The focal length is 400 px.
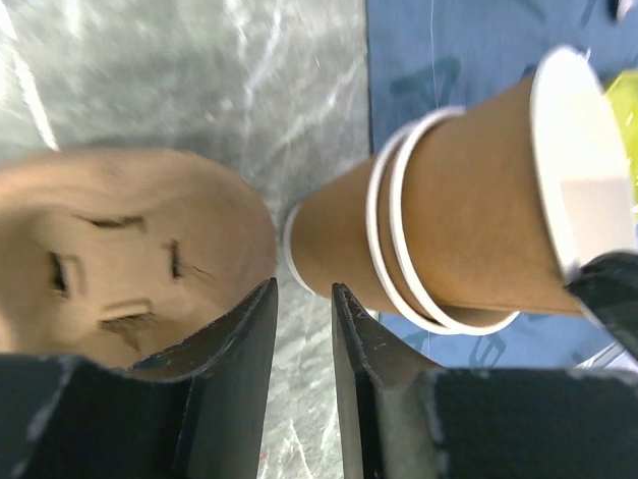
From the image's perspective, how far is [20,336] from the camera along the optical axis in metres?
0.130

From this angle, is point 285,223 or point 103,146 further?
point 285,223

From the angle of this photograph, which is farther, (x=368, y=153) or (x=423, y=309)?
(x=368, y=153)

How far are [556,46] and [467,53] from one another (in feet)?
0.327

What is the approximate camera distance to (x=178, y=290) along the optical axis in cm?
18.4

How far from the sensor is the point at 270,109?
0.210m

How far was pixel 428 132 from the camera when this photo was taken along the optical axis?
0.474 ft

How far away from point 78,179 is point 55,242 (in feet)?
0.173

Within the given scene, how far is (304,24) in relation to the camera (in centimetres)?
20.7

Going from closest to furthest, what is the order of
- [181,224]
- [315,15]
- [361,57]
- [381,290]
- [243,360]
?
[243,360] → [381,290] → [181,224] → [315,15] → [361,57]

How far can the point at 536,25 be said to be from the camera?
0.289 metres

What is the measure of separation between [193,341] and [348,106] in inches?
7.20

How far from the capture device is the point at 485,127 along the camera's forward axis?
0.116m

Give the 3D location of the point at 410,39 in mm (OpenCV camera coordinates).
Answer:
(55, -120, 238)

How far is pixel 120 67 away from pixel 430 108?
18.1cm

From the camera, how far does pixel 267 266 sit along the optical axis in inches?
6.23

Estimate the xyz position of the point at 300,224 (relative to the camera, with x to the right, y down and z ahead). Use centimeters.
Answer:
(-1.0, -0.8, 21.5)

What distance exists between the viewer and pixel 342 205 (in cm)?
17.0

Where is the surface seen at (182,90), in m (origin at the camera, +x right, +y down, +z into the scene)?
(-0.064, -0.070, 0.186)

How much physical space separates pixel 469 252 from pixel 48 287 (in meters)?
0.154

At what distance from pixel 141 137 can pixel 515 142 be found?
0.156m

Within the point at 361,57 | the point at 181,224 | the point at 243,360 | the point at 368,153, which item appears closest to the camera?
the point at 243,360

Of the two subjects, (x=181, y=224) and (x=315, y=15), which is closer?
(x=181, y=224)
